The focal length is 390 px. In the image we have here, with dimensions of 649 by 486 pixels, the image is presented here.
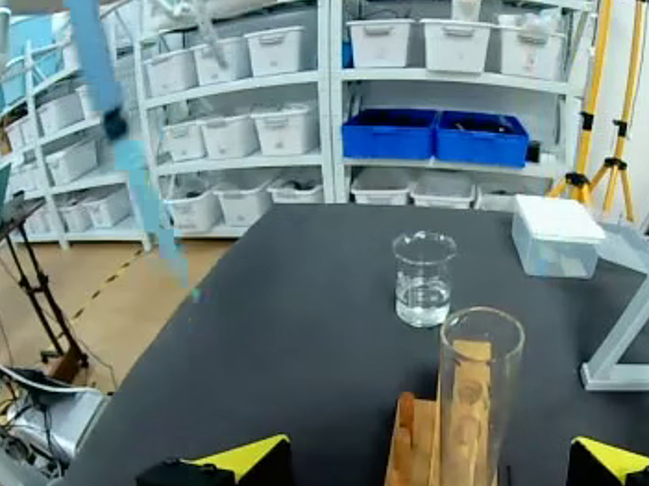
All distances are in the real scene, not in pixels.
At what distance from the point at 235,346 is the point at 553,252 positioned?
15.57 inches

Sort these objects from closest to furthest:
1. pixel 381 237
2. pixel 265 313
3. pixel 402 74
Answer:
pixel 265 313
pixel 381 237
pixel 402 74

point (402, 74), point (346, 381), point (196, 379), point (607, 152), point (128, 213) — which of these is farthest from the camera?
point (128, 213)

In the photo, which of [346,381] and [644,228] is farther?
[644,228]

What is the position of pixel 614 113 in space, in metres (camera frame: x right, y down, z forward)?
(1.555, -0.826, 1.685)

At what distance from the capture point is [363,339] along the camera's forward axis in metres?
0.39

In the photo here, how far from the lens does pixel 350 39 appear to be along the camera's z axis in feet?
5.63

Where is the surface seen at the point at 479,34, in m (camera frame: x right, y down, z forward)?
(0.558, -0.883, 1.348)

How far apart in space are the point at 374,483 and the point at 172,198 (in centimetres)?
251.4

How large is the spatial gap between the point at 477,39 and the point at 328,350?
1489 mm

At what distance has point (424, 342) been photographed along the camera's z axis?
0.37 m

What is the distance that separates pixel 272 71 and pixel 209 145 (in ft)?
1.76

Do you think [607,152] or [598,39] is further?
[607,152]

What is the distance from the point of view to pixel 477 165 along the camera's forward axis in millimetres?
1630

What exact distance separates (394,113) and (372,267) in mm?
1802

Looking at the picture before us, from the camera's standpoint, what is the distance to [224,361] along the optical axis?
0.39 meters

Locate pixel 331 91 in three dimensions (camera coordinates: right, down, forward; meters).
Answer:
(0.000, -0.708, 1.743)

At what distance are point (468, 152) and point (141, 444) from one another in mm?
1636

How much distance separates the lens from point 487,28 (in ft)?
4.36

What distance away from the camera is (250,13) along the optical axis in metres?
1.98

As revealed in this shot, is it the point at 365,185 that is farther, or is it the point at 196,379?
the point at 365,185

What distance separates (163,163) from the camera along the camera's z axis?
2.33 meters

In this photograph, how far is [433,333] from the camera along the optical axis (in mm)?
382
